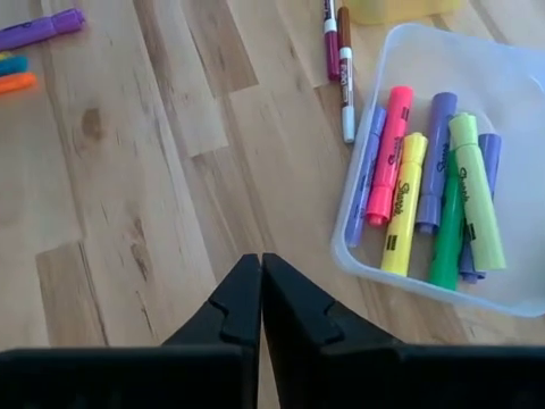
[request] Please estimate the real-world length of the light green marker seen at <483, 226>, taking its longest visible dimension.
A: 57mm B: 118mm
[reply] B
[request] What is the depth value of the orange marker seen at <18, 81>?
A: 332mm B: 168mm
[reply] A
